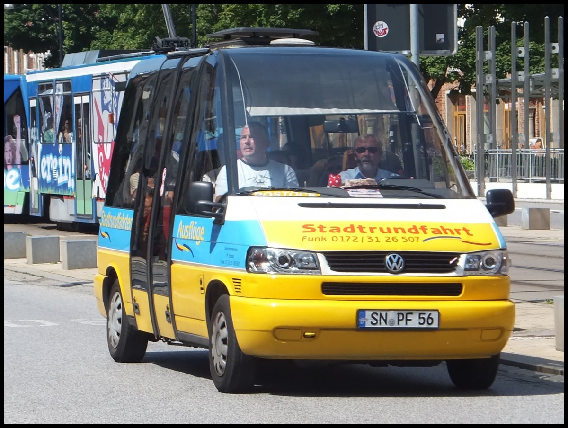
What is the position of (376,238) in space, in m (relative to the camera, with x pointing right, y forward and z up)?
(0.56, 7.63, -0.15)

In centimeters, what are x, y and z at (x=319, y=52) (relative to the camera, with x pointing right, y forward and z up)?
(25, 887, 115)

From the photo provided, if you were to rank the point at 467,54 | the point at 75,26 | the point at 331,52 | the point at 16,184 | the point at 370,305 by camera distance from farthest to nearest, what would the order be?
the point at 75,26, the point at 467,54, the point at 16,184, the point at 331,52, the point at 370,305

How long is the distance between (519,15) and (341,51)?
32.6 metres

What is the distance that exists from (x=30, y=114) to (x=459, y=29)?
23463mm

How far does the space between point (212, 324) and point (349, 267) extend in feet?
3.68

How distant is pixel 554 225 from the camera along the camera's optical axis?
27.5 meters

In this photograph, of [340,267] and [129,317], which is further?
[129,317]

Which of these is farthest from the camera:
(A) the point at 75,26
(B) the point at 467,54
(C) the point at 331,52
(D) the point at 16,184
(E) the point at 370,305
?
(A) the point at 75,26

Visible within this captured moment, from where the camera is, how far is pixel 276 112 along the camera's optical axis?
845 cm

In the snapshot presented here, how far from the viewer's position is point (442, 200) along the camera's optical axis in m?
8.21

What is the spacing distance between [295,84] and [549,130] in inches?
975

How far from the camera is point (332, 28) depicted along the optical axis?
155ft

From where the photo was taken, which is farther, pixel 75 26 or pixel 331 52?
pixel 75 26

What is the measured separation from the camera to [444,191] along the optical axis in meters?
8.38

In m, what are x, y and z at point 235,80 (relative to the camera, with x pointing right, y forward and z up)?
(-0.33, 8.51, 0.91)

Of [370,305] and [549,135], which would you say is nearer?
[370,305]

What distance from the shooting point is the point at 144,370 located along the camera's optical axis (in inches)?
375

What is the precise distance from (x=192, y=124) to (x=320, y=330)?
81.0 inches

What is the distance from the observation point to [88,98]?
2600 centimetres

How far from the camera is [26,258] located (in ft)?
73.9

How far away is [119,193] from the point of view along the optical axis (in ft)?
33.8

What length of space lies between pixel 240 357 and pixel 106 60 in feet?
60.9
